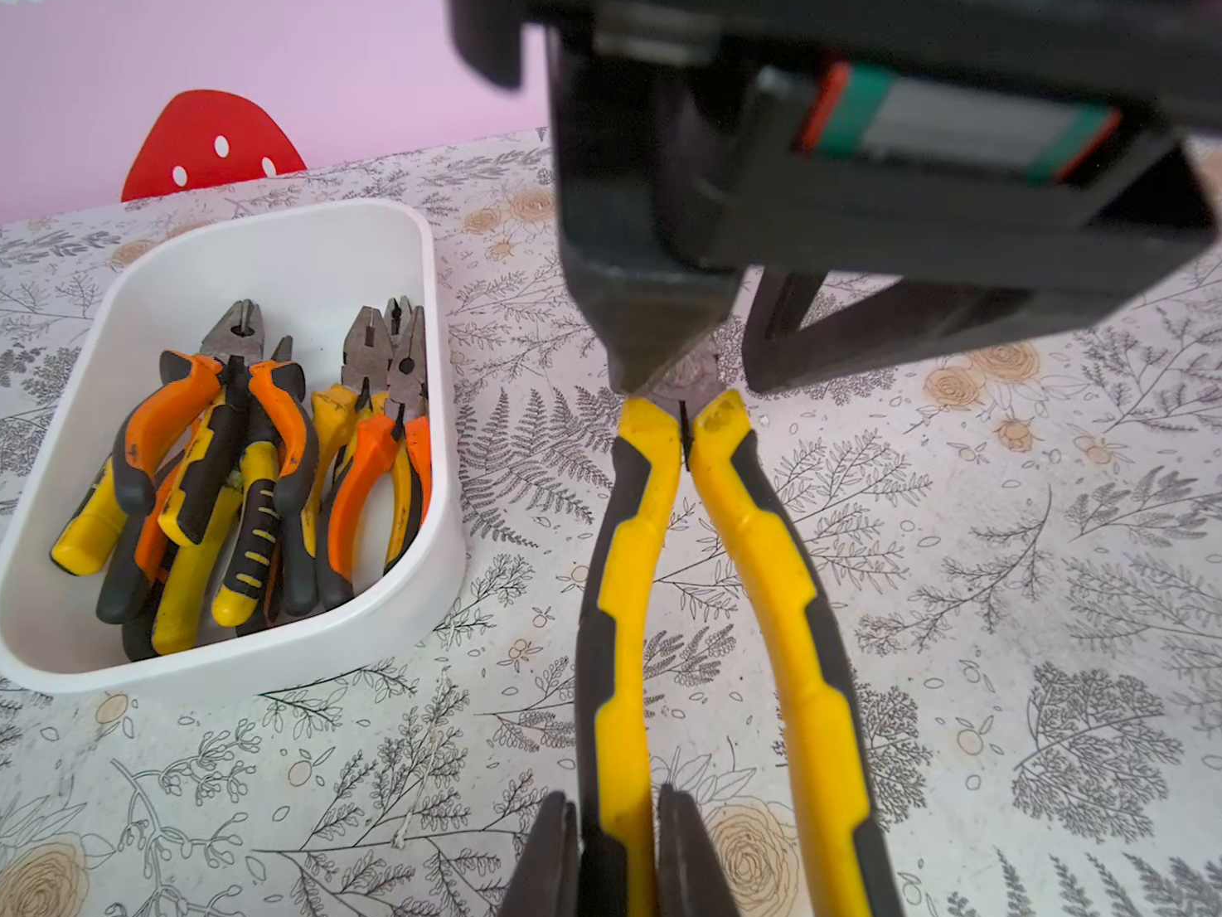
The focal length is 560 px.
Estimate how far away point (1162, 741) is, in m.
0.208
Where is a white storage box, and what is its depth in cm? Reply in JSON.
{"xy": [321, 261], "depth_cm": 32.4}
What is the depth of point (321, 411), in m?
0.265
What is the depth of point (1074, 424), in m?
0.285
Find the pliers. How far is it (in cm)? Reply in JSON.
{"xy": [631, 910], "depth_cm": 6.8}
